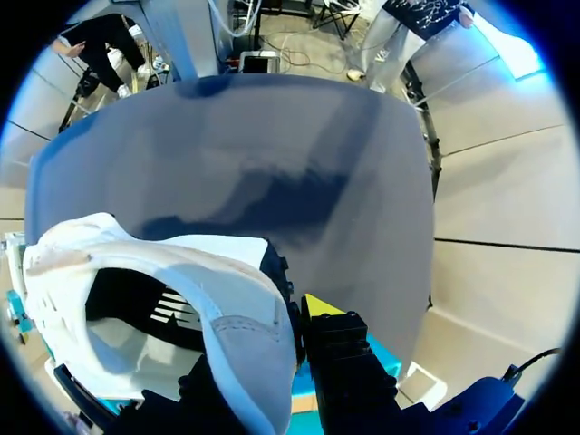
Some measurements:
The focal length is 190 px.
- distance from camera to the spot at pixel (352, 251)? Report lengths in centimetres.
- Around 39 cm.
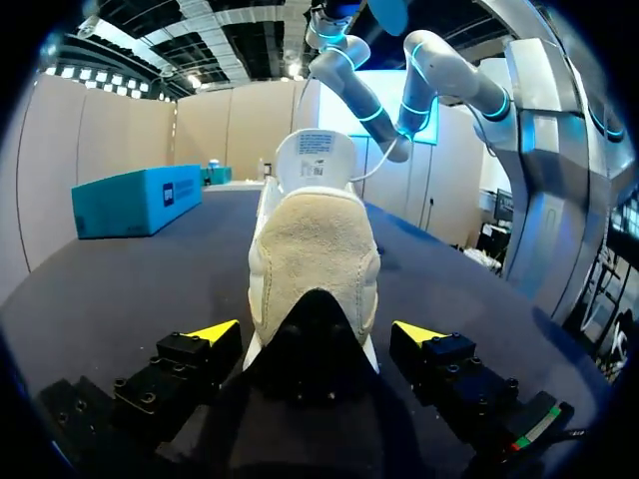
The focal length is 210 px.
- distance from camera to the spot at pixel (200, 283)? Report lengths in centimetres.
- Around 22 cm.
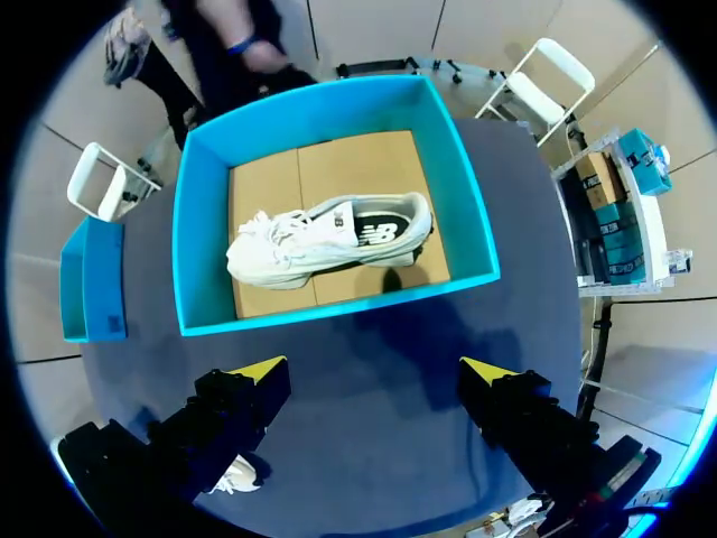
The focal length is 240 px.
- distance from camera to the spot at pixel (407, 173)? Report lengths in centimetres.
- Around 37 cm.
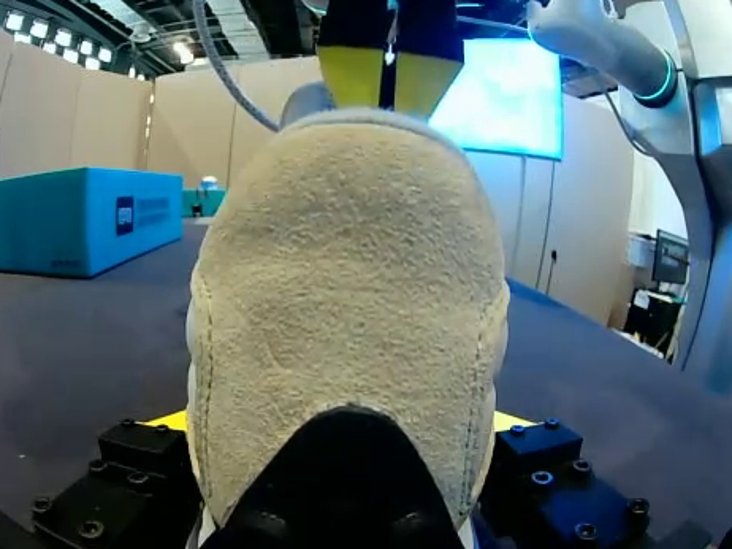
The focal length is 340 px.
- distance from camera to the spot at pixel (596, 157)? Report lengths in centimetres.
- Around 209 cm.
